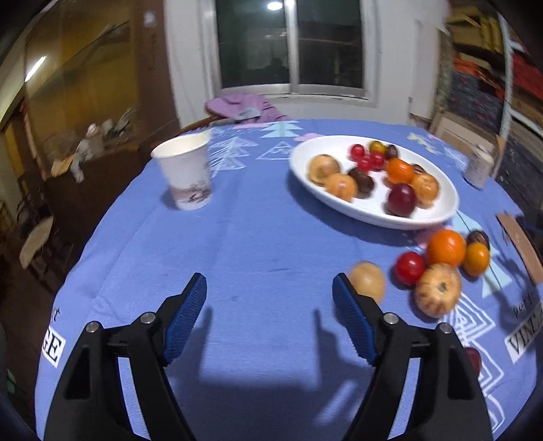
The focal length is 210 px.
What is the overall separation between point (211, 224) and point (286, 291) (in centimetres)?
11.8

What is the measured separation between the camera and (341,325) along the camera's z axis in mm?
138

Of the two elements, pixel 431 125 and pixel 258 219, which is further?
pixel 431 125

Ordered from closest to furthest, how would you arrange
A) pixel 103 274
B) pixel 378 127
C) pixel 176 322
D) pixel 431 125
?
1. pixel 176 322
2. pixel 103 274
3. pixel 378 127
4. pixel 431 125

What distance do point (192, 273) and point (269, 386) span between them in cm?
11.9

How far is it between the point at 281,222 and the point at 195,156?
12.1cm

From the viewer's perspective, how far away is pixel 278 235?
0.214 metres

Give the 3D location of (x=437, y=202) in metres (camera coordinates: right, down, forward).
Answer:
(0.241, -0.031, 0.224)

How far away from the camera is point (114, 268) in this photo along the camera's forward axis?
177 mm

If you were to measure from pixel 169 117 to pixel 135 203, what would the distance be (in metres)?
1.116

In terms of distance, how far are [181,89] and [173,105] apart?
0.122m

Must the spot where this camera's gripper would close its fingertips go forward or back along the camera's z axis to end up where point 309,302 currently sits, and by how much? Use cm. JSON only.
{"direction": "forward", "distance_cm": 2.5}

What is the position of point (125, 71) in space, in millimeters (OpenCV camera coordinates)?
(-721, -767, 646)

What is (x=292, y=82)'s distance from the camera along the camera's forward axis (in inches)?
46.38

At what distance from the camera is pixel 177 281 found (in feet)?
0.564

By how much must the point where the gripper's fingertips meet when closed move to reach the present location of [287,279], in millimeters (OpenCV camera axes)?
(17, 13, 43)

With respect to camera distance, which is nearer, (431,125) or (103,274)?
(103,274)

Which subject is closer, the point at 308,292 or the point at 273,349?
the point at 273,349

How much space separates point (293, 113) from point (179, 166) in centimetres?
126.2

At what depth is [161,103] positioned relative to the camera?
0.964m

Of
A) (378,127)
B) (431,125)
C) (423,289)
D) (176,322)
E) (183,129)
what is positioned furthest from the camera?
(431,125)

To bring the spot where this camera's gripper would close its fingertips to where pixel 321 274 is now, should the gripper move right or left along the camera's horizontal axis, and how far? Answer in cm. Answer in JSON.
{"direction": "right", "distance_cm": 4.7}

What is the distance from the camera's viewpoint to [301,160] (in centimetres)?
29.2

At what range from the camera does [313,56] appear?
1.055 meters

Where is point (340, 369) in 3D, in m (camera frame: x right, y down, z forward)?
(0.050, 0.100, 0.111)

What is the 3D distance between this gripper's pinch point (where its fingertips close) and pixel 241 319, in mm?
46

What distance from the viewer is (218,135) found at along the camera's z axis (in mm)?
489
